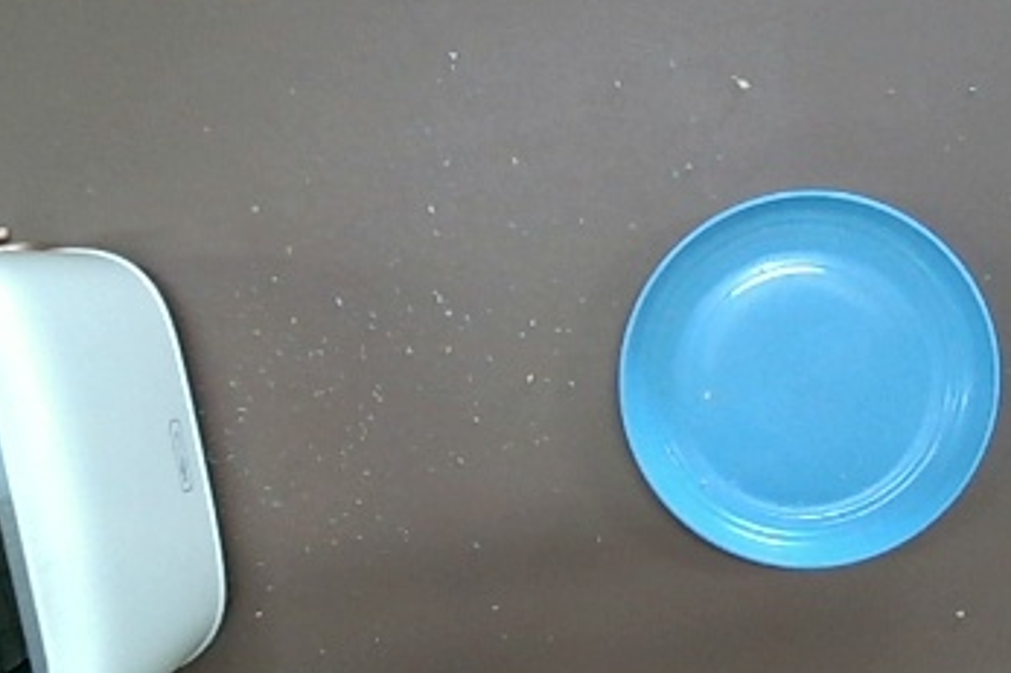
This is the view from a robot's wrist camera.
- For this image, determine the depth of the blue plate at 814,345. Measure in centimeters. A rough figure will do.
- 60 centimeters
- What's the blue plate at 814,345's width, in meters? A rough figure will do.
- 0.20 meters
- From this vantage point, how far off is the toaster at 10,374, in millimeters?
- 453 millimeters
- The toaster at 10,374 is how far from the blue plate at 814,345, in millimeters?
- 384 millimeters
